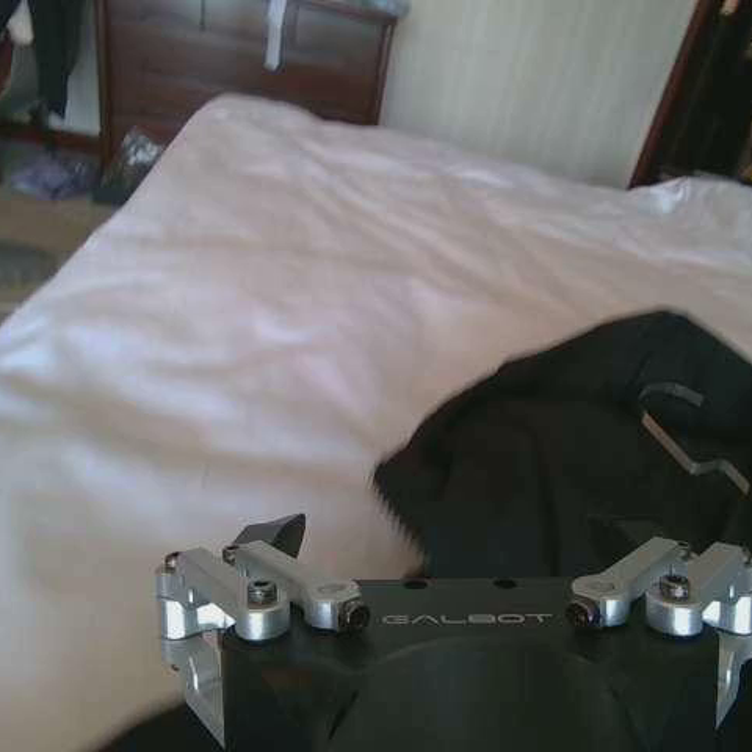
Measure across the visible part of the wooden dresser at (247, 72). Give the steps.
Physical span ≈ 118.6 cm
Edge pixels: (99, 79), (385, 66)
Span in pixels = √((385 - 99)² + (79 - 66)²) = 286 px
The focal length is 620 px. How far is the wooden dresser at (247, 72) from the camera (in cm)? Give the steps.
Depth = focal length · physical span / span in pixels = 620 · 118.6 / 286 = 257.1 cm
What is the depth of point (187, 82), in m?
2.567
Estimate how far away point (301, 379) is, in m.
0.417
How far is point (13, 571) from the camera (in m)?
0.237
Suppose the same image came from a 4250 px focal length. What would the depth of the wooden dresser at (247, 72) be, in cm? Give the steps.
Depth = focal length · physical span / span in pixels = 4250 · 118.6 / 286 = 1762.4 cm
